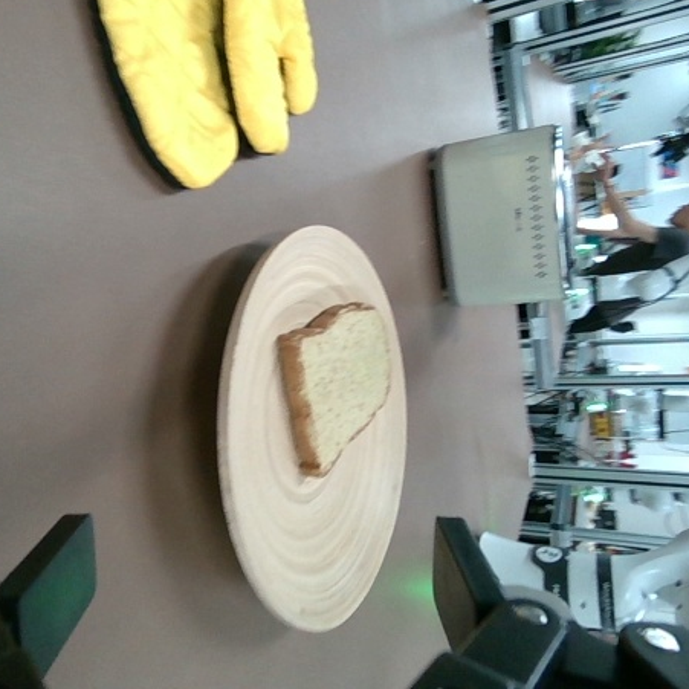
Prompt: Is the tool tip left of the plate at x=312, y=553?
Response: Yes.

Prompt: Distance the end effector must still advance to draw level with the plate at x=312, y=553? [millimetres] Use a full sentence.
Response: In the pointing direction, the distance still to close between the jaws and the plate at x=312, y=553 is 275 mm.

